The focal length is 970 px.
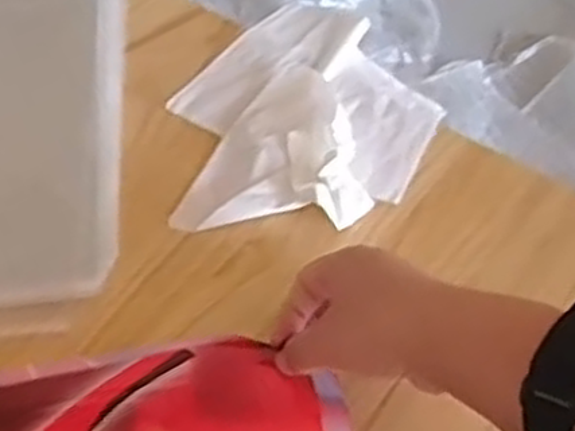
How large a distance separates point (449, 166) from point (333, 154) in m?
0.084

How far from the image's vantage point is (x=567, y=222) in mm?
638

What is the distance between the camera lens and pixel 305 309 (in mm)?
561

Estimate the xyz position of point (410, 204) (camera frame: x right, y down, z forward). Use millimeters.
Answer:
(82, -8, 642)

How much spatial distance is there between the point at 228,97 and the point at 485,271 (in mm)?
228

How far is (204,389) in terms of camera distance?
0.552m

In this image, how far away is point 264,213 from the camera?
0.642 meters

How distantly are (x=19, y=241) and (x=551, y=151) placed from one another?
0.910m

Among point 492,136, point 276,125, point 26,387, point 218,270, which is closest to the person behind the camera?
point 26,387

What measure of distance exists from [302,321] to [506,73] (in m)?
0.978

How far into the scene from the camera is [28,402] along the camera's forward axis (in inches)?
22.09

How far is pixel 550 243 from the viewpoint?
0.640 meters

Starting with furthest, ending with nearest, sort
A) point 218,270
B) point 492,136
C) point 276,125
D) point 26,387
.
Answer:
point 492,136 > point 276,125 > point 218,270 > point 26,387

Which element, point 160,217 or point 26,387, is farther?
point 160,217

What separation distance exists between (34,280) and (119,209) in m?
0.076

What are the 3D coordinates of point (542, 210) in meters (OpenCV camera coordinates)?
(0.171, -0.003, 0.641)

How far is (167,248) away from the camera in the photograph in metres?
0.632

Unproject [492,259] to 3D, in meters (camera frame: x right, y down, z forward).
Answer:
(0.136, 0.029, 0.637)

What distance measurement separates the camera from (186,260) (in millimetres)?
629

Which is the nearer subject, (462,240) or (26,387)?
(26,387)

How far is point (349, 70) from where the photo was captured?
2.423ft

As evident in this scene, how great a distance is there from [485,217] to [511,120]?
2.501ft

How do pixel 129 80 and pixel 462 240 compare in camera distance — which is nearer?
pixel 462 240
